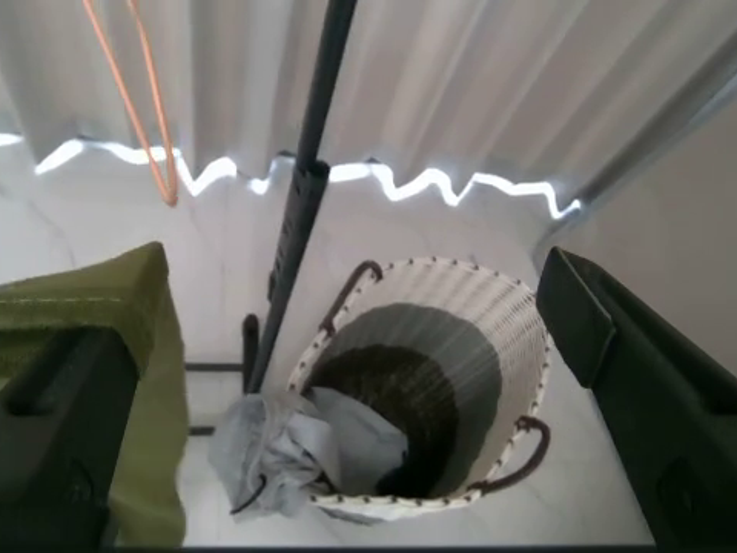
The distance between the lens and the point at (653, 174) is 1.23 m.
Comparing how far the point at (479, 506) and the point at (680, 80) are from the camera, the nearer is the point at (479, 506).
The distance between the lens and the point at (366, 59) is 1.16 m.
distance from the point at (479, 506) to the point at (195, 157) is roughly 1.09 m
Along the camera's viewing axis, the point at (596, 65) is 1.24 m out.
